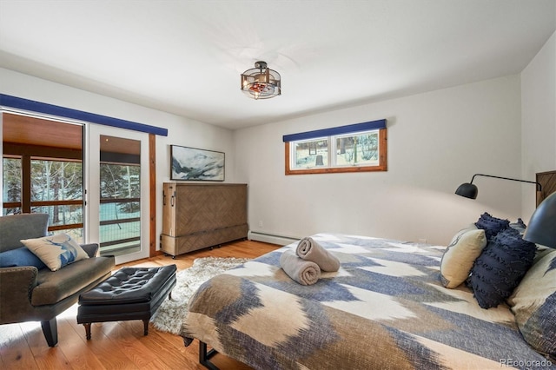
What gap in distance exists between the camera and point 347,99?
3244 mm

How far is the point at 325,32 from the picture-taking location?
1.79m

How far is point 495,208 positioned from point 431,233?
29.1 inches

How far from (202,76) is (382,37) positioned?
6.25 feet

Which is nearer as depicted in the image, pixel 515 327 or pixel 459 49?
pixel 515 327

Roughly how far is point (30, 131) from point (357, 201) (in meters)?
5.45

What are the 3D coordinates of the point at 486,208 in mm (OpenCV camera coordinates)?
(2574, 285, 2686)

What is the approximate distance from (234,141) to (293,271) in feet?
13.5

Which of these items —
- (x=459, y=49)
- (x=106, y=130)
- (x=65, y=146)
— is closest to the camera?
(x=459, y=49)

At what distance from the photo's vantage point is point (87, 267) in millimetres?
1945

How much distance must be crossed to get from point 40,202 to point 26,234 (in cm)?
251

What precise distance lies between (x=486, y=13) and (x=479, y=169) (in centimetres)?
183

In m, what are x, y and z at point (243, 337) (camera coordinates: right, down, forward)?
(-0.18, 0.80, 1.13)

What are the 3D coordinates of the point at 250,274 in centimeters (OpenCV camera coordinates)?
(-18, 60, 145)

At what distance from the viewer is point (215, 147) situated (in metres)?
4.65

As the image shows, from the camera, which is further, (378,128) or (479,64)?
(378,128)

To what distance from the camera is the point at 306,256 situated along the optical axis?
144 centimetres

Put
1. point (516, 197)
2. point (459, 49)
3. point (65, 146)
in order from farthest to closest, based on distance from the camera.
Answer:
point (65, 146), point (516, 197), point (459, 49)

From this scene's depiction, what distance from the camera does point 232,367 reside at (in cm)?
142

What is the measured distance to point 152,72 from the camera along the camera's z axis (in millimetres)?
2459

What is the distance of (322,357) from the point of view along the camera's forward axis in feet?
3.03

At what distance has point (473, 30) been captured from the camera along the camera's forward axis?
1762mm

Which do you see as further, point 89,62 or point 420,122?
point 420,122
